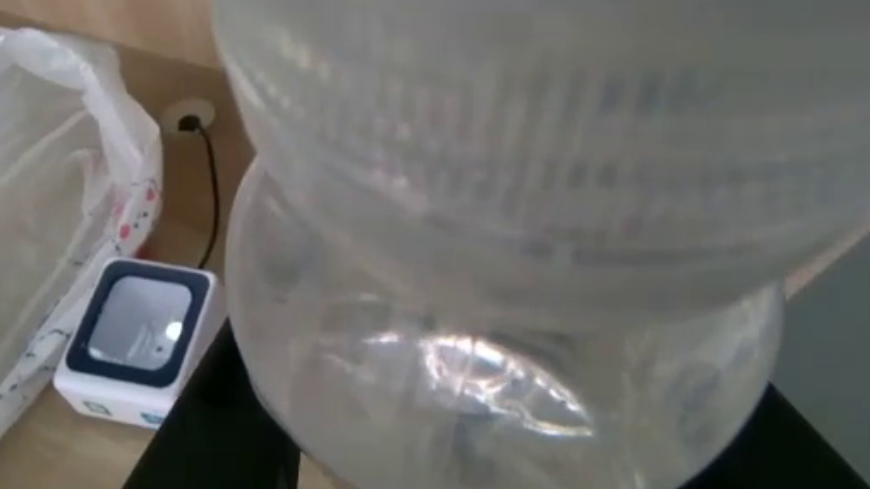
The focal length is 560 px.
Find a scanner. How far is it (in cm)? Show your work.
Pixel: (136, 344)
Endpoints: (107, 417), (174, 267)
Span in pixels = √((174 - 107)² + (417 - 267)²) = 164 px
True span ≈ 12.7 cm
Distance from the camera = focal length × true span / span in pixels = 560 × 12.7 / 164 = 43.4 cm
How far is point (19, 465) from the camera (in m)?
0.431
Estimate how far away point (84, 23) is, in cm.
72.5
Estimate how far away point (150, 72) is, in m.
0.705
